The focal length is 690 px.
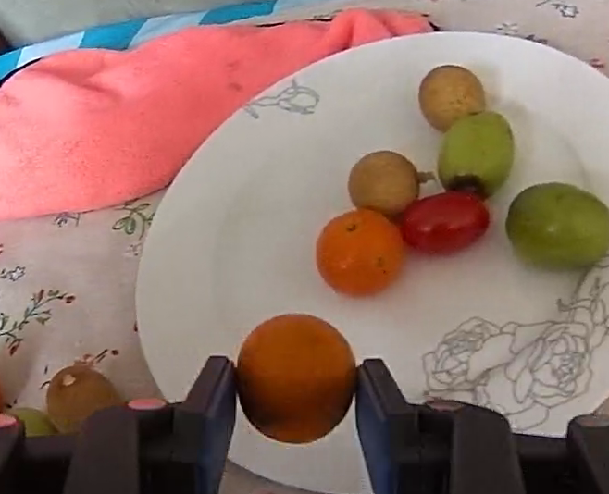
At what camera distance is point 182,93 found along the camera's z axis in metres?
0.340

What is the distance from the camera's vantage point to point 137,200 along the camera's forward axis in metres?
0.338

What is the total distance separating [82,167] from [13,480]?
27.8 cm

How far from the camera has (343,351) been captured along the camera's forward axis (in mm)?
141

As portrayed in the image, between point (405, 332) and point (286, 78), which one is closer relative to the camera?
point (405, 332)

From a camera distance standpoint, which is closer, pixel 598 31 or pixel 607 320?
pixel 607 320

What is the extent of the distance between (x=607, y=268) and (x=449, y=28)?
0.170m

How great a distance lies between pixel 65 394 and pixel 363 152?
156mm

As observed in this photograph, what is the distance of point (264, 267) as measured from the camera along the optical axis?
0.889ft

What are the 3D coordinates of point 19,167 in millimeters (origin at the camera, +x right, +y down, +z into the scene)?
(-158, -43, 359)

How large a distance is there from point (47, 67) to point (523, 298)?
0.326 metres

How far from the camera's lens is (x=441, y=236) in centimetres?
23.5

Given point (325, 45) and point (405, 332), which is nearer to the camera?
point (405, 332)

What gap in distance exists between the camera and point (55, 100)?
37.0cm

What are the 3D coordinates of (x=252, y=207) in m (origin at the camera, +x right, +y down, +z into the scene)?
(-0.022, -0.017, 0.292)

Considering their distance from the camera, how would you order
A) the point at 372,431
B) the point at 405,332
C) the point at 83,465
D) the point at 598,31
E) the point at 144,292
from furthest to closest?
the point at 598,31, the point at 144,292, the point at 405,332, the point at 372,431, the point at 83,465

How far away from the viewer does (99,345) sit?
0.283 metres

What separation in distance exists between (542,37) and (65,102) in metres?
0.256

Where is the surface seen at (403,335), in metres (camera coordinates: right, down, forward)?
(0.034, 0.030, 0.233)

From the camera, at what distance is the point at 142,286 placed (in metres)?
0.273

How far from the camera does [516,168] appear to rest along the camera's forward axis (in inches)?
10.12

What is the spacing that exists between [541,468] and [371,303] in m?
0.157

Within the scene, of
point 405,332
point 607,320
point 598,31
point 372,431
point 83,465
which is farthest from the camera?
point 598,31
